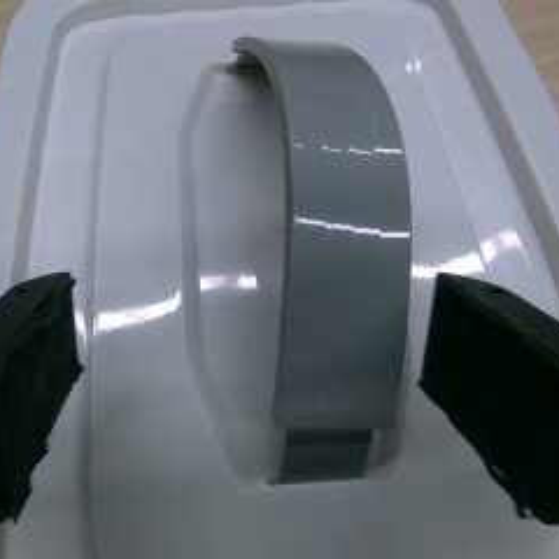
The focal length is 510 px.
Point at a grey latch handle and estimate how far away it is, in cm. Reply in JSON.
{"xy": [348, 203], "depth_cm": 9.4}
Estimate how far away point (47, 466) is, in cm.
11.1
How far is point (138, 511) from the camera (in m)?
0.106
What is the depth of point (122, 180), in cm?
14.6
